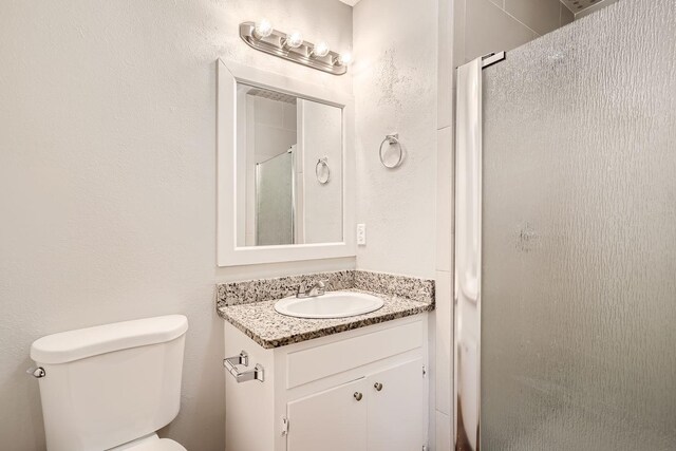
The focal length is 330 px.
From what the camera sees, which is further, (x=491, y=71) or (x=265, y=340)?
(x=491, y=71)

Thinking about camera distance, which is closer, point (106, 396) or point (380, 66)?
point (106, 396)

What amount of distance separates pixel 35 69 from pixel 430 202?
153cm

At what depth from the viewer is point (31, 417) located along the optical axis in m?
1.12

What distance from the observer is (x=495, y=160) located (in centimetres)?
124

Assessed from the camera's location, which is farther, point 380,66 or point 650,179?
point 380,66

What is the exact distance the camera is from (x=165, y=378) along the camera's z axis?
3.92 ft

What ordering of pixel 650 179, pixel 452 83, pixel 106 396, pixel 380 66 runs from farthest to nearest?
pixel 380 66 > pixel 452 83 > pixel 106 396 > pixel 650 179

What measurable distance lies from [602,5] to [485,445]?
2.49 metres

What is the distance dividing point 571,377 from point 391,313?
1.98 ft

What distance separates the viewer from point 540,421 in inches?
44.2

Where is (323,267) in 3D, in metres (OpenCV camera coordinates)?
(-0.08, 0.23, 1.77)

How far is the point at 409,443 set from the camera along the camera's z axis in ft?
4.53

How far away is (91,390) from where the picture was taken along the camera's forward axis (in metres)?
1.06

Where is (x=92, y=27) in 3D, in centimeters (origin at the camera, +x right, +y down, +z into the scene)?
(-89, -72, 121)

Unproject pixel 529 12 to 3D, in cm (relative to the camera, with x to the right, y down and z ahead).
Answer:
(99, -110, 172)

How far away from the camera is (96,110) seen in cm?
121

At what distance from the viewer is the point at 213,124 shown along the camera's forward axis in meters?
1.46

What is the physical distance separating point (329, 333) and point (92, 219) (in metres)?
0.95

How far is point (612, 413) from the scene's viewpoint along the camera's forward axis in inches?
37.8

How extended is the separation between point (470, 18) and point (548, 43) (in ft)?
1.43

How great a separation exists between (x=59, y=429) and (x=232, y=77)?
1.43 metres

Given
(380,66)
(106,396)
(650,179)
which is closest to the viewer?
(650,179)
